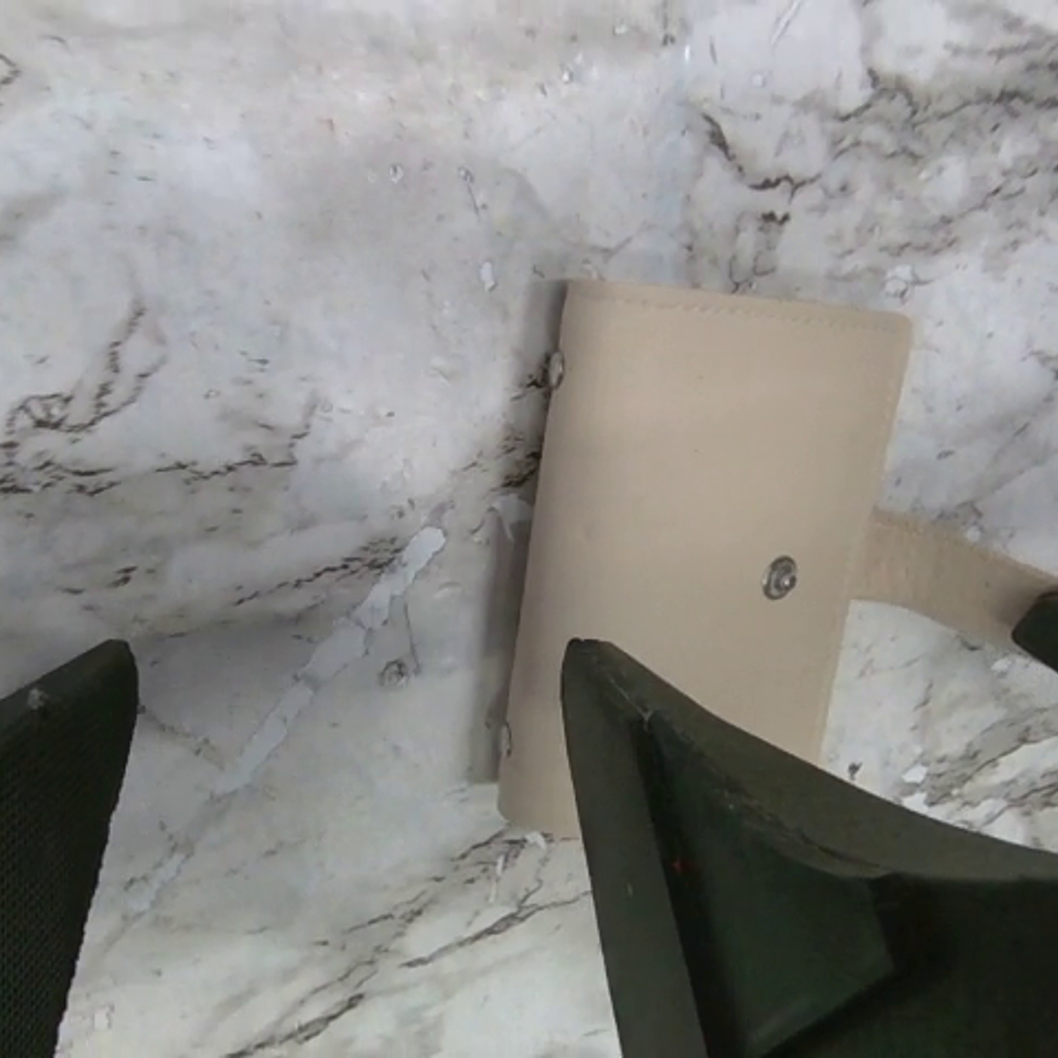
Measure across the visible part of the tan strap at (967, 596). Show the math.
Actual span ≈ 1.8 cm
Endpoints: (956, 629), (984, 550)
Span in the image = sqrt((984 - 956)^2 + (629 - 550)^2) = 84 px
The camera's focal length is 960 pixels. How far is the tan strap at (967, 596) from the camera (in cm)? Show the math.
Distance = focal length * actual span / span in the image = 960 * 1.8 / 84 = 20.6 cm
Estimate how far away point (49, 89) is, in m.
0.132
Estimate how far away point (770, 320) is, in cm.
17.0
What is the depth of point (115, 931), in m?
0.176
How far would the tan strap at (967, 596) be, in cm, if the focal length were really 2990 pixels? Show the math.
Distance = focal length * actual span / span in the image = 2990 * 1.8 / 84 = 64.1 cm
